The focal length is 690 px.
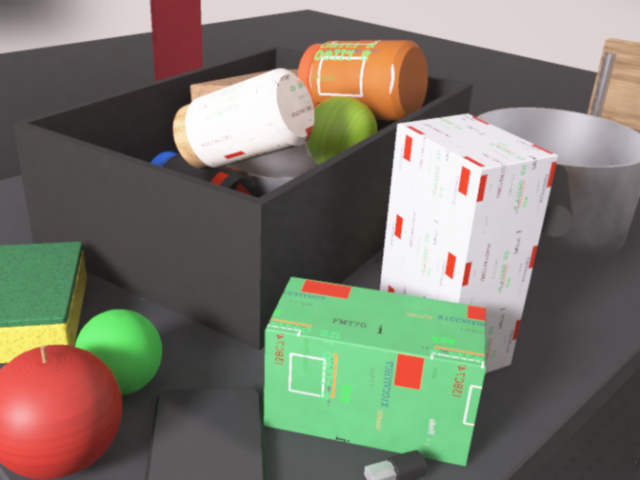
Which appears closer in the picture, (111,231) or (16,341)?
(16,341)

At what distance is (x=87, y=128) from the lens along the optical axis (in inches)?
24.97

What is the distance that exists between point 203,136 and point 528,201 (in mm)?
279

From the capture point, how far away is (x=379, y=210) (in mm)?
630

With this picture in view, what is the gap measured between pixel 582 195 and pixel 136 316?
40.6 cm

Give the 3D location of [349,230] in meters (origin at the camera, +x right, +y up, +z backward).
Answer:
(0.024, 0.008, -0.587)

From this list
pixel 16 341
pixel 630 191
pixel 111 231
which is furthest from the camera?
pixel 630 191

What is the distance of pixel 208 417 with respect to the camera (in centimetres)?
43.8

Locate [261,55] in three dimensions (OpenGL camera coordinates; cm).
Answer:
(-7.1, 22.2, -83.1)

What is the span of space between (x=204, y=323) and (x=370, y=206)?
0.592 ft

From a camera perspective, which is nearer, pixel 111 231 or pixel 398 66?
pixel 111 231

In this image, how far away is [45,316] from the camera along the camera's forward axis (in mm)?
475

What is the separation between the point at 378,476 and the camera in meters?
0.401

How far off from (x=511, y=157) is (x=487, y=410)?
0.171 metres

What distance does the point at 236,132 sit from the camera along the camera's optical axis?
569 millimetres

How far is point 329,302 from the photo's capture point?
43.8cm

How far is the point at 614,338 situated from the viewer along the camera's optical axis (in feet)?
1.815
